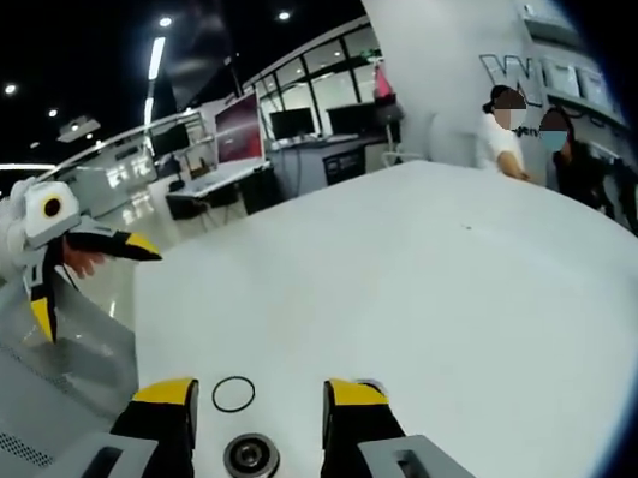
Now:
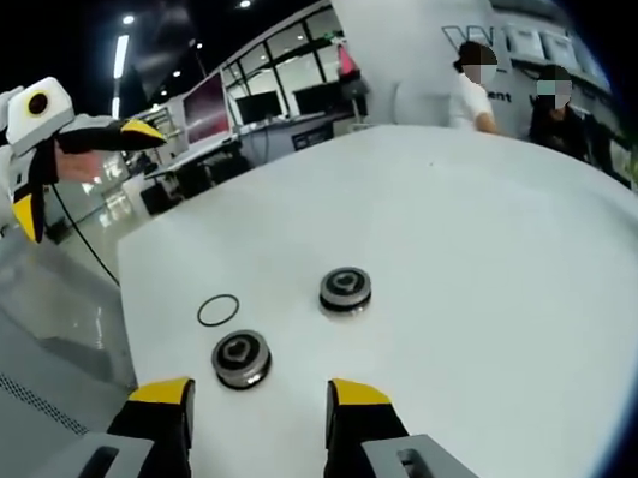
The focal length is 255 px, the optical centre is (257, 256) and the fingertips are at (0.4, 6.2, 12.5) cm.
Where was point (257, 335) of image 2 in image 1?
[268, 441]
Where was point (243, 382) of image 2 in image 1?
out of view
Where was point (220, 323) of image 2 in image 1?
[235, 411]
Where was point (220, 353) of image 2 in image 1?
[232, 455]
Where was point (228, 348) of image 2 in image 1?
[241, 452]
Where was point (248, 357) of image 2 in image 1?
[259, 463]
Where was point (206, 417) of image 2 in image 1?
out of view
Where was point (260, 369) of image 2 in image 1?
[269, 474]
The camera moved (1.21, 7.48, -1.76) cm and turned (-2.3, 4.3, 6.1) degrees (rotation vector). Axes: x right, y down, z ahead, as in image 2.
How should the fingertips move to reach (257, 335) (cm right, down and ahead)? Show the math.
In image 1: (268, 441)
Lens distortion: too large to triangulate
Estimated depth: about 17.5 cm
Right of the camera: about 0.0 cm
Down from the camera: about 5.7 cm
Offset = (right, down, depth) - fingertips = (0.0, 5.7, 17.5) - (0.4, 6.2, 12.5) = (-0.4, -0.5, 5.0) cm
Between the fingers? no
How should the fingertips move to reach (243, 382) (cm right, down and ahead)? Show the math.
In image 1: out of view, so can't triangulate
Estimated depth: about 15.3 cm
Right of the camera: about -0.9 cm
Down from the camera: about 8.3 cm
Offset = (right, down, depth) - fingertips = (-0.9, 8.3, 15.3) - (0.4, 6.2, 12.5) = (-1.3, 2.1, 2.8) cm
Between the fingers? no
